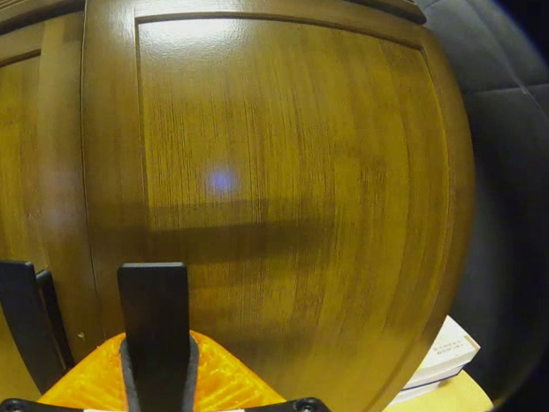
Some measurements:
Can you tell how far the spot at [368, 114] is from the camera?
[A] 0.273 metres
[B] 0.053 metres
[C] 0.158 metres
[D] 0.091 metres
C
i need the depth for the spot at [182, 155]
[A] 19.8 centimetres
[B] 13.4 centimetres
B
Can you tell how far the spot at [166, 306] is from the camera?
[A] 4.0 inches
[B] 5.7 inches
A
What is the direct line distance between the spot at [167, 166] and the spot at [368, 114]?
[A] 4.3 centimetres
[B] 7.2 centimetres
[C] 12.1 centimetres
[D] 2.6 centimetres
C
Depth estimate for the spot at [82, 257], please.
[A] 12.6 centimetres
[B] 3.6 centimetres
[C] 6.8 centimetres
A
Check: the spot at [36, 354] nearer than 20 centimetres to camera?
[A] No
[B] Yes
B
